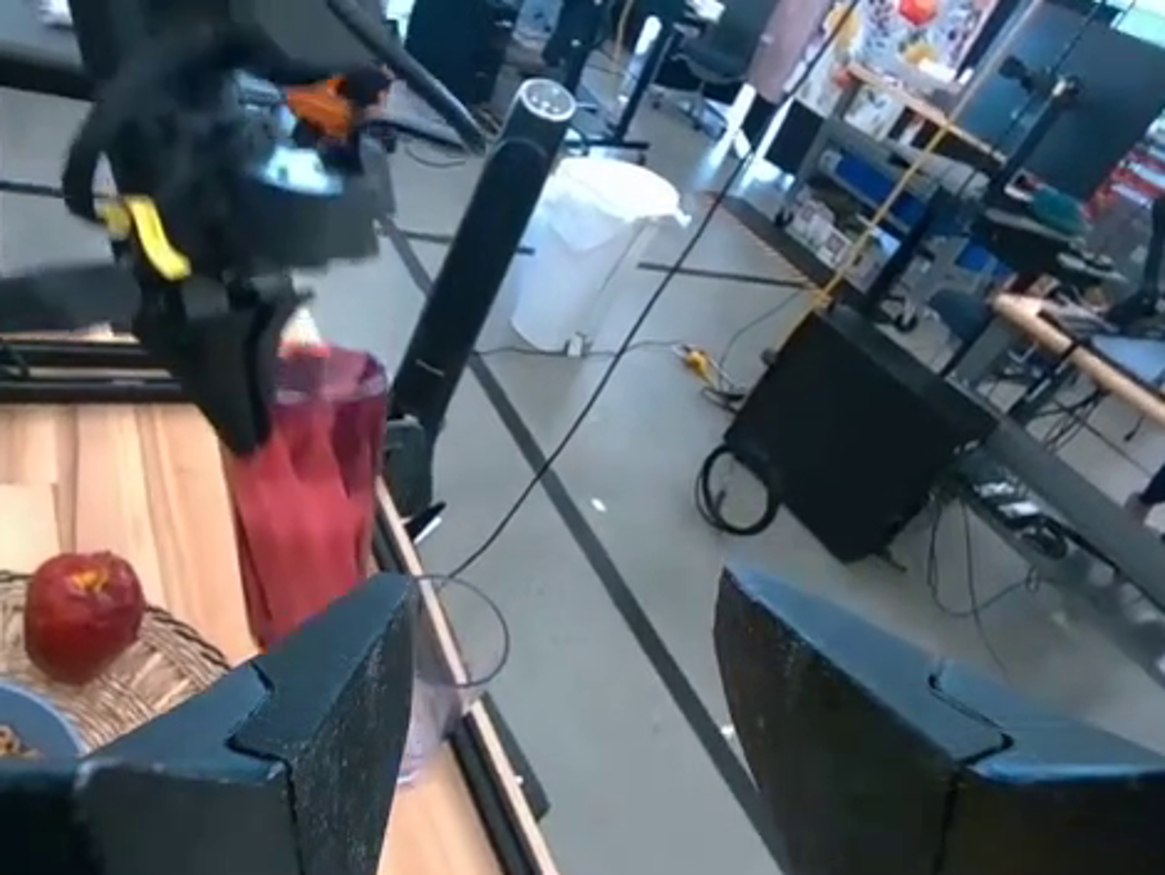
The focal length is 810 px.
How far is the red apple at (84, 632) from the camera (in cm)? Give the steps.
Actual span ≈ 8.4 cm
Opposite edges: (84, 556), (84, 682)
Span in pixels = 682 - 556 = 126 px
Depth = focal length × actual span / span in pixels = 810 × 8.4 / 126 = 54.0 cm
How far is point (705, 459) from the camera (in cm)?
260.7
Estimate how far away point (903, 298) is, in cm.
344.0
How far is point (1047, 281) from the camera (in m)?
2.440
